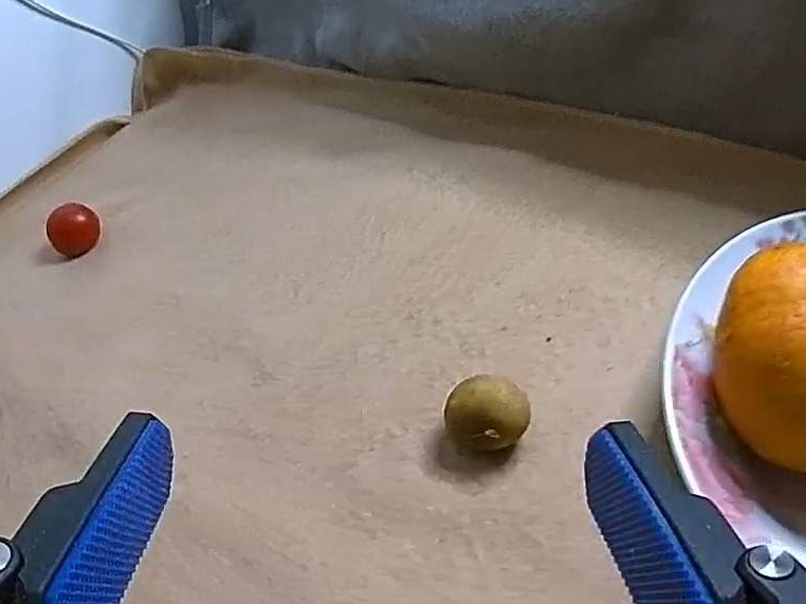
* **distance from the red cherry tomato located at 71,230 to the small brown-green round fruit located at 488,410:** 27.1 centimeters
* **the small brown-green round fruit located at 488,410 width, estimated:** 2.8 centimeters
